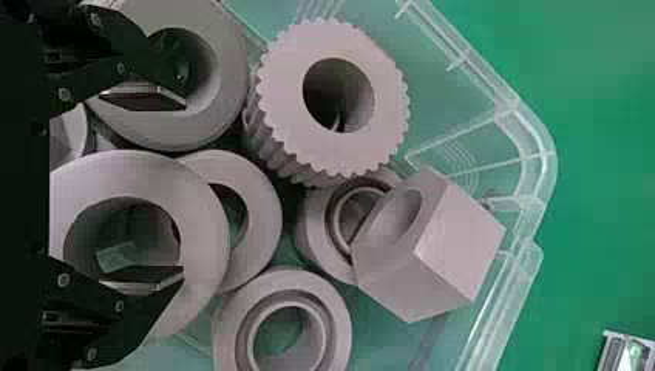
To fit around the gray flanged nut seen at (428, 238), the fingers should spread 91 mm.
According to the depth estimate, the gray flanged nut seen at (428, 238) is 181 mm from the camera.
